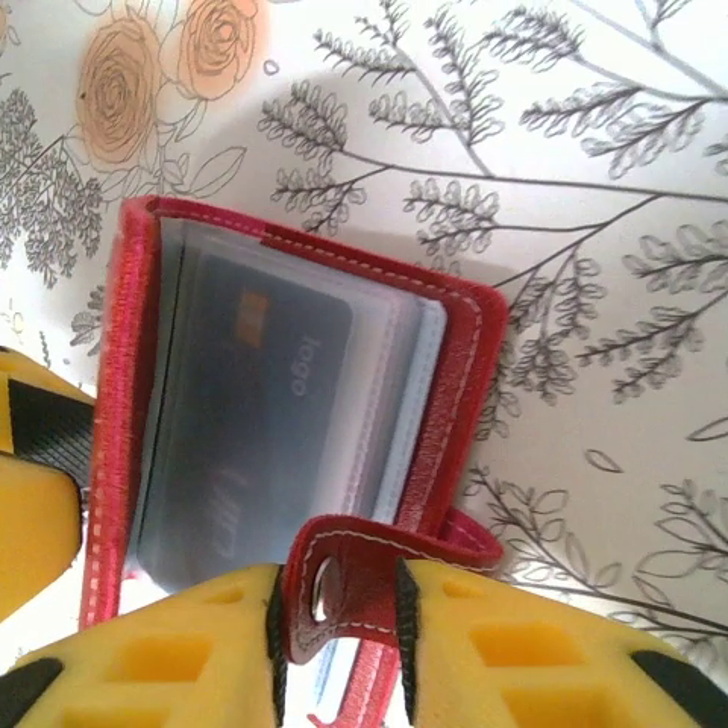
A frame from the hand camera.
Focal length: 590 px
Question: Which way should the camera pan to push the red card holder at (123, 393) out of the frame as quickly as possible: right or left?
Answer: right

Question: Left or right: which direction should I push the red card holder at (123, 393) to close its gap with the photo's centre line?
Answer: right

